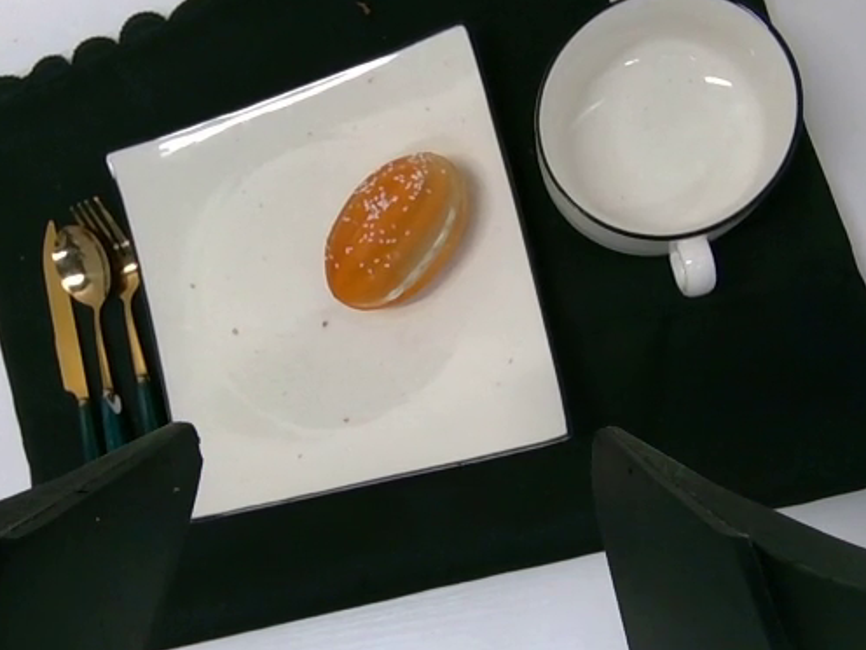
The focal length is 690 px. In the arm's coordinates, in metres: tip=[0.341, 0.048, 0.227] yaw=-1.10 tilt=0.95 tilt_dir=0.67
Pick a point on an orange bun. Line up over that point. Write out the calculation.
Orange bun: at (395, 228)
Spot straight below the gripper: (517, 414)
Error right in the image ≈ -0.049 m
Error up in the image ≈ 0.085 m
Image right, in the arm's axes = (cos(yaw), sin(yaw)) = (cos(-1.10), sin(-1.10)) = (0.454, -0.891)
Image up, in the arm's axes = (-sin(yaw), cos(yaw)) = (0.891, 0.454)
Move = error right × image right + error up × image up = -0.049 × (0.454, -0.891) + 0.085 × (0.891, 0.454) = (0.053, 0.082) m
New position = tip + move = (0.341, 0.048) + (0.053, 0.082) = (0.394, 0.130) m
Length of the move = √(0.053² + 0.082²) = 0.098 m
Lined up already (within 0.02 m)? 0.098 ≥ 0.02, so no
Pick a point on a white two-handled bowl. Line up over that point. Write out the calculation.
White two-handled bowl: at (666, 114)
Spot straight below the gripper: (517, 414)
Error right in the image ≈ 0.072 m
Error up in the image ≈ 0.143 m
Image right, in the arm's axes = (cos(yaw), sin(yaw)) = (cos(-1.10), sin(-1.10)) = (0.454, -0.891)
Image up, in the arm's axes = (-sin(yaw), cos(yaw)) = (0.891, 0.454)
Move = error right × image right + error up × image up = 0.072 × (0.454, -0.891) + 0.143 × (0.891, 0.454) = (0.160, 0.001) m
New position = tip + move = (0.341, 0.048) + (0.160, 0.001) = (0.501, 0.049) m
Length of the move = √(0.160² + 0.001²) = 0.160 m
Lined up already (within 0.02 m)? 0.160 ≥ 0.02, so no
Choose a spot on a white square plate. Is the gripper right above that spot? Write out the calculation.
White square plate: at (299, 394)
Spot straight below the gripper: (517, 414)
Error right in the image ≈ -0.116 m
Error up in the image ≈ 0.010 m
Image right, in the arm's axes = (cos(yaw), sin(yaw)) = (cos(-1.10), sin(-1.10)) = (0.454, -0.891)
Image up, in the arm's axes = (-sin(yaw), cos(yaw)) = (0.891, 0.454)
Move = error right × image right + error up × image up = -0.116 × (0.454, -0.891) + 0.010 × (0.891, 0.454) = (-0.044, 0.108) m
New position = tip + move = (0.341, 0.048) + (-0.044, 0.108) = (0.297, 0.156) m
Length of the move = √((-0.044)² + 0.108²) = 0.117 m
Lined up (within 0.02 m)? 0.117 ≥ 0.02, so no
